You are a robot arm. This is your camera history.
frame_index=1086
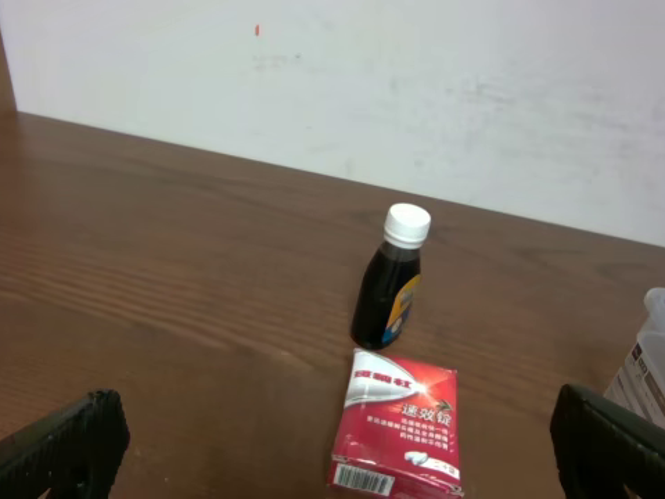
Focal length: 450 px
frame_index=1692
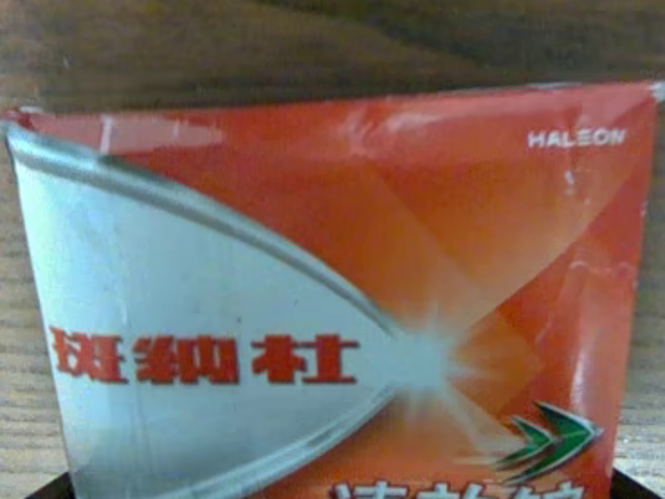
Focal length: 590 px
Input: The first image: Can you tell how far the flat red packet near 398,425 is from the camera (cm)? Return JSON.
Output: {"estimate_cm": 25.2}
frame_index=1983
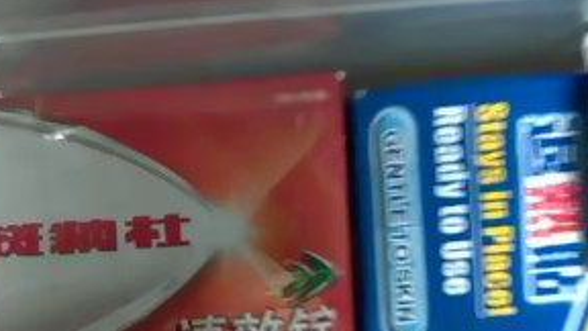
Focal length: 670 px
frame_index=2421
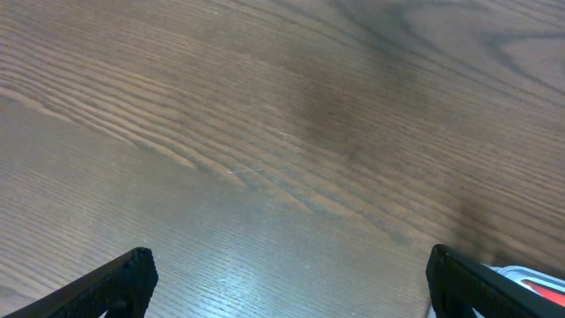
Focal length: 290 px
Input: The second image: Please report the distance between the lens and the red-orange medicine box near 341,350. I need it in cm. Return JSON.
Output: {"estimate_cm": 5.7}
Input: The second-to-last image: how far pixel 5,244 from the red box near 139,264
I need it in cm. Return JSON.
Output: {"estimate_cm": 2.5}
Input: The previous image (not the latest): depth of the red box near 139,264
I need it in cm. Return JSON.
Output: {"estimate_cm": 11.5}
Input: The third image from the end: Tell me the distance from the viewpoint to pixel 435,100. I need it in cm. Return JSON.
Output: {"estimate_cm": 5.4}
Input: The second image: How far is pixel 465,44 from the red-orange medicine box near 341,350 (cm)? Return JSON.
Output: {"estimate_cm": 5.1}
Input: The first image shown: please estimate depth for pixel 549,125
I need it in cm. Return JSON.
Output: {"estimate_cm": 53.0}
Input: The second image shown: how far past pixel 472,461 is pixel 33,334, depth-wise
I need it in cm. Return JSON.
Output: {"estimate_cm": 4.2}
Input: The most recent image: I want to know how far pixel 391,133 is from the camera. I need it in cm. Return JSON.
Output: {"estimate_cm": 31.1}
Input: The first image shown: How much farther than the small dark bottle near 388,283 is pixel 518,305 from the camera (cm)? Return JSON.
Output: {"estimate_cm": 10.8}
